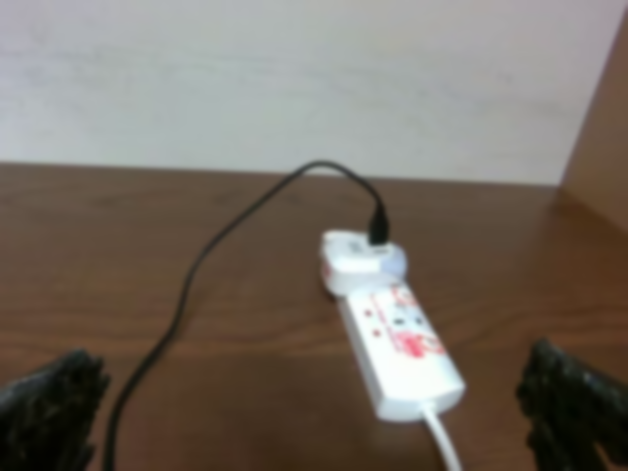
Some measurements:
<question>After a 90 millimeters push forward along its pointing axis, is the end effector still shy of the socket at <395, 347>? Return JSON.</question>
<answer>{"result": true}</answer>
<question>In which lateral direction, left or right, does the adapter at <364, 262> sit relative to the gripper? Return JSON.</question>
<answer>{"result": "right"}</answer>
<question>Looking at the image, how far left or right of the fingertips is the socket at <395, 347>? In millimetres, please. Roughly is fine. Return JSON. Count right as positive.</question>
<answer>{"right_mm": 67}</answer>
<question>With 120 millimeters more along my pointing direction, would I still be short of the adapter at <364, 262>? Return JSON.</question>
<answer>{"result": true}</answer>
